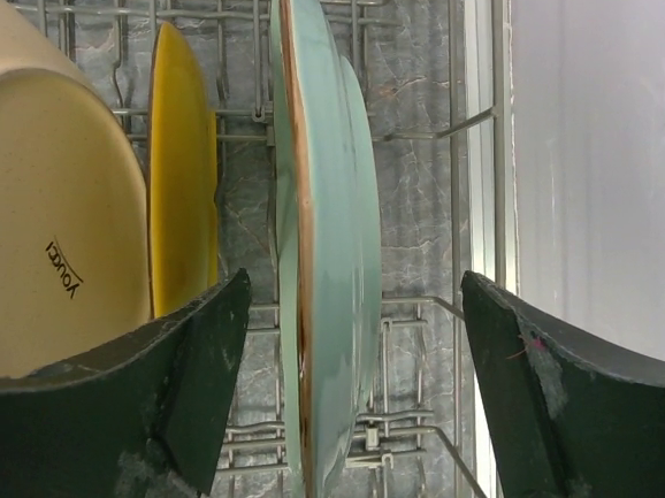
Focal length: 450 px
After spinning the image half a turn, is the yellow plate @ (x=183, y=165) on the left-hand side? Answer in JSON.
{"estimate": "no"}
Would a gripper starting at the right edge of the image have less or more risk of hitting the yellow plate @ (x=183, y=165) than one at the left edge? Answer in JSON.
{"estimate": "less"}
